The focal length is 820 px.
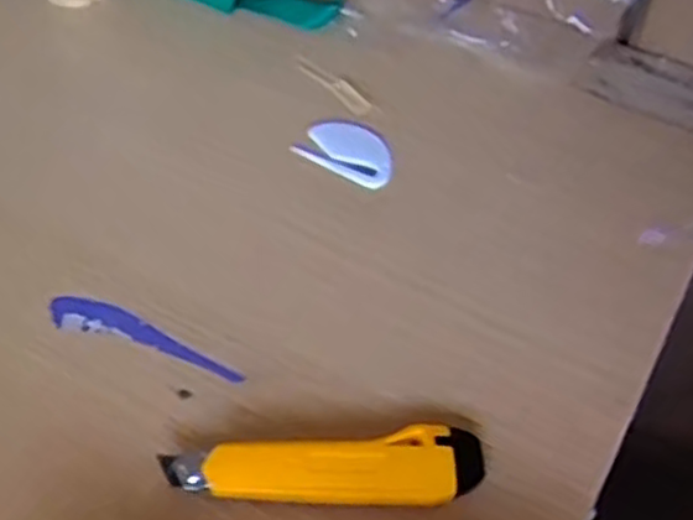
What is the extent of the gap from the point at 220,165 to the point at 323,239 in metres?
0.095

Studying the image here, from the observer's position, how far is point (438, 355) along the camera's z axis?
0.468m

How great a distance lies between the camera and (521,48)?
623 mm

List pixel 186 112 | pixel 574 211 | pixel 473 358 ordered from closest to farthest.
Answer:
pixel 473 358 → pixel 574 211 → pixel 186 112

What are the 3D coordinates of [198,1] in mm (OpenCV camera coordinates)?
(-119, -207, 672)

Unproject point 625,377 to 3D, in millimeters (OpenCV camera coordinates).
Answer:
(155, 65, 456)

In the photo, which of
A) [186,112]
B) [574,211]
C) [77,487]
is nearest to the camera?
[77,487]

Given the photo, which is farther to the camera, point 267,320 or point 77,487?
point 267,320

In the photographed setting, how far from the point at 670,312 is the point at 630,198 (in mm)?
102

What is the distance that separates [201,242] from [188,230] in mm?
13

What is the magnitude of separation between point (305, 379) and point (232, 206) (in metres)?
0.144

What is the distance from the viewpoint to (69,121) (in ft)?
1.909

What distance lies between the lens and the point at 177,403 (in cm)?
44.3

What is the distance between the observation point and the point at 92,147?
22.45 inches

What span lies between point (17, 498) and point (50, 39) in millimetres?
372

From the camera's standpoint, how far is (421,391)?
450 millimetres

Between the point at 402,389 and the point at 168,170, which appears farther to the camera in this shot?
the point at 168,170

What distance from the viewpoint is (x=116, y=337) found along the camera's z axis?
0.470m

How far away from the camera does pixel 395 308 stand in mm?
488

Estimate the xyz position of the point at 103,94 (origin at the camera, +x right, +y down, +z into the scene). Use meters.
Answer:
(-0.177, -0.120, 0.604)

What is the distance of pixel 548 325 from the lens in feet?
1.576

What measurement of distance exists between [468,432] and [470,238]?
145mm
